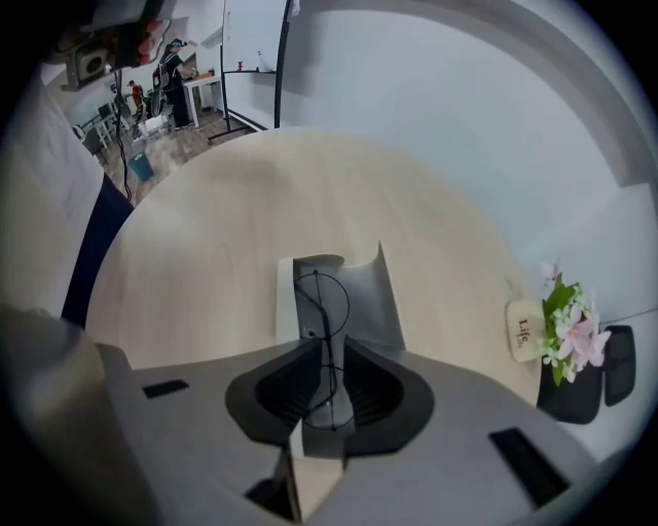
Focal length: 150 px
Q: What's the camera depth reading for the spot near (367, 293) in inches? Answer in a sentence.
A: The spot near (367, 293) has a depth from the camera of 5.8 inches.
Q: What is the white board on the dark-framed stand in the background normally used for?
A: Writing and drawing on
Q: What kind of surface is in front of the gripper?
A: It is a rounded table top with a pale, light wood finish.
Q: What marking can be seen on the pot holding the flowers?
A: The pot has dark lettering that appears to start with "Life".
